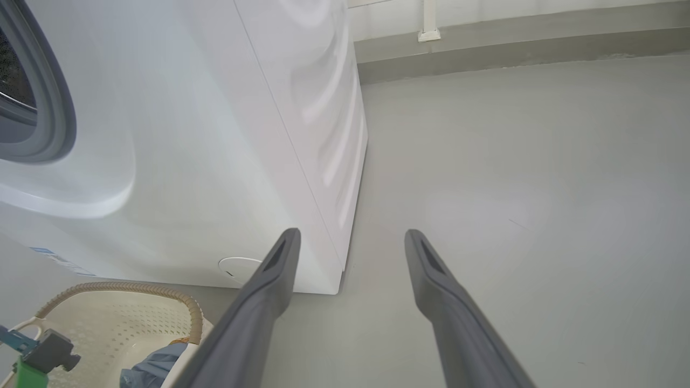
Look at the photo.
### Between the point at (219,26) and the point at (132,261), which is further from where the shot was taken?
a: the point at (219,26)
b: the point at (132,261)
b

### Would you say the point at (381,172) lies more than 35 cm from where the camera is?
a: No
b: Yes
b

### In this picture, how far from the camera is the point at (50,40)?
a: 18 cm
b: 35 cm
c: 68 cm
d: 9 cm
a

